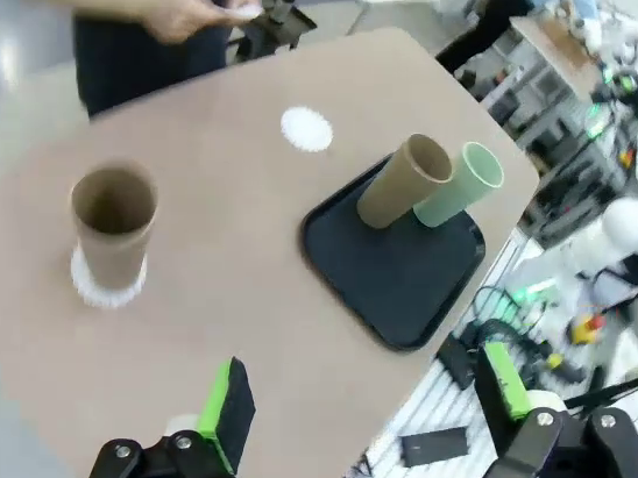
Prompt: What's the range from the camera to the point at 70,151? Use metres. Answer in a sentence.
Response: The point at 70,151 appears at a camera distance of 0.516 metres.

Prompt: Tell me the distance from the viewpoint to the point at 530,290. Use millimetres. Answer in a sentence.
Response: The depth of the point at 530,290 is 987 millimetres.

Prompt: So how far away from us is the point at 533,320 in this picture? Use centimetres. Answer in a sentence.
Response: The point at 533,320 has a depth from the camera of 94.5 centimetres.

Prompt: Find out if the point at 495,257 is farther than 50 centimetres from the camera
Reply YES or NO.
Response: YES

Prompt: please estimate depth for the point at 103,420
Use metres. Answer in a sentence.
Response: The estimated depth of the point at 103,420 from the camera is 0.400 metres.

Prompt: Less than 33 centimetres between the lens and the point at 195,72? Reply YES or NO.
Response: NO

